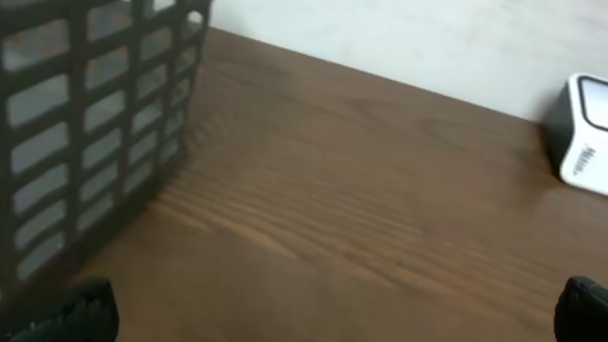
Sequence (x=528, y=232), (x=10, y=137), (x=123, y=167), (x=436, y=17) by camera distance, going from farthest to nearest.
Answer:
(x=436, y=17)
(x=528, y=232)
(x=123, y=167)
(x=10, y=137)

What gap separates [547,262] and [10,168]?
37.6 centimetres

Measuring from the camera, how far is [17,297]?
0.782 feet

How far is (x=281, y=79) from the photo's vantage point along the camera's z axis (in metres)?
0.540

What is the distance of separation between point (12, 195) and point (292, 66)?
422 millimetres

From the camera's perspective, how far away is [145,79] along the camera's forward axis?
0.796 ft

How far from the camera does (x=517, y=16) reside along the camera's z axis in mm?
526

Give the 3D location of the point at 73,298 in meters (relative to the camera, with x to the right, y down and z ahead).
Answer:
(-0.042, 0.023, 0.089)

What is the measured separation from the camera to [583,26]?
1.691ft

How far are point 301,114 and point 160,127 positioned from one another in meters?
0.219

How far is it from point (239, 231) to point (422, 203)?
165 millimetres

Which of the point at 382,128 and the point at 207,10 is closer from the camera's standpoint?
the point at 207,10

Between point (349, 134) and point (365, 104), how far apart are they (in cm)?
7.4

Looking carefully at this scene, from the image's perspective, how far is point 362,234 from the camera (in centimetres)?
36.2

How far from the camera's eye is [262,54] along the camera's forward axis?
0.585m

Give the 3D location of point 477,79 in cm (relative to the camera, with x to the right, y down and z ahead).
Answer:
(22.6, -11.9, 58.1)

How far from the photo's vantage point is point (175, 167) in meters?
0.381

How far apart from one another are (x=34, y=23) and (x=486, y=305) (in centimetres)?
31.5

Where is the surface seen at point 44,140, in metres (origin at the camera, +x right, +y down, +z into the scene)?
(-0.104, -0.013, 0.192)

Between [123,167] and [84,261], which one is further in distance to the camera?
[84,261]

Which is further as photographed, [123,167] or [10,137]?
[123,167]

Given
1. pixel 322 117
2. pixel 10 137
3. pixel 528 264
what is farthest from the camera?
pixel 322 117

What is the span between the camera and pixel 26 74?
16.6 cm
